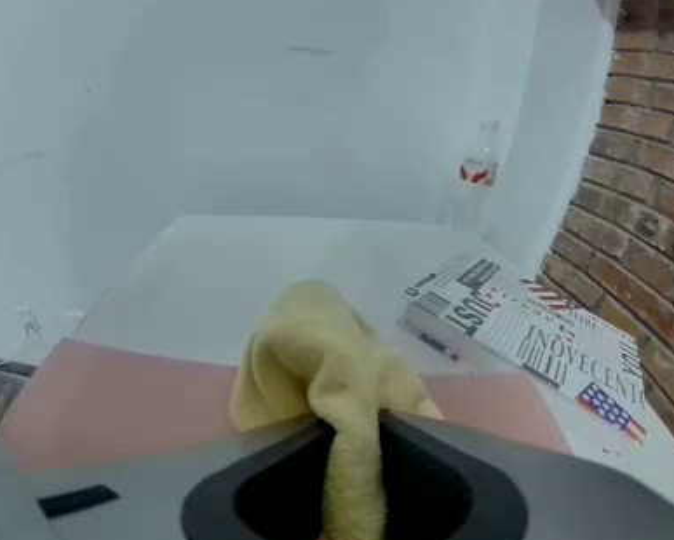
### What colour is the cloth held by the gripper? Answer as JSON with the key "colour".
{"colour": "yellow"}

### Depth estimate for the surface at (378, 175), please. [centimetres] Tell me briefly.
Roughly 53.8 centimetres.

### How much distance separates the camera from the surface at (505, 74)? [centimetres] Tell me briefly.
Depth: 38.1 centimetres.

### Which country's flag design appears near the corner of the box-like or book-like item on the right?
United States flag

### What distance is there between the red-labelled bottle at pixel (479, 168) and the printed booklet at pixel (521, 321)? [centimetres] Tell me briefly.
They're about 31.2 centimetres apart.

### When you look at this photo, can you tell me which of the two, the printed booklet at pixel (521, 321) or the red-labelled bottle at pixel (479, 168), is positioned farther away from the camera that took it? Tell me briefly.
The red-labelled bottle is further.

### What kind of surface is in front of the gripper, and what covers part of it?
It is a white tabletop partly covered by a flat pink mat.

